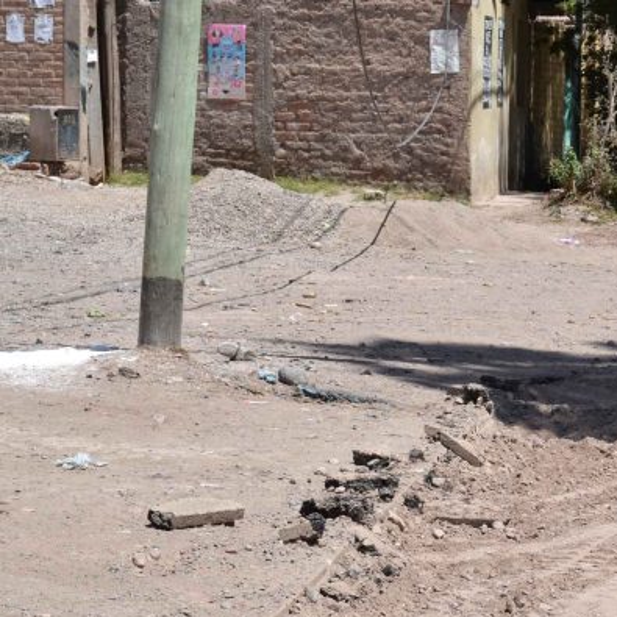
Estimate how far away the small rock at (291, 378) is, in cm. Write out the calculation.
Edges: (276, 373), (308, 379)
True span ≈ 16.9 cm
Span in pixels = √((308 − 276)² + (379 − 373)²) = 33 px
Focal length ≈ 2590 px
Distance = focal length × true span ÷ span in pixels = 2590 × 16.9 ÷ 33 = 1326.4 cm
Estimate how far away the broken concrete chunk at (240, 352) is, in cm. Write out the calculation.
Edges: (217, 351), (257, 352)
True span ≈ 22.0 cm
Span in pixels = √((257 − 217)² + (352 − 351)²) = 40 px
Distance = focal length × true span ÷ span in pixels = 2590 × 22.0 ÷ 40 = 1424.5 cm
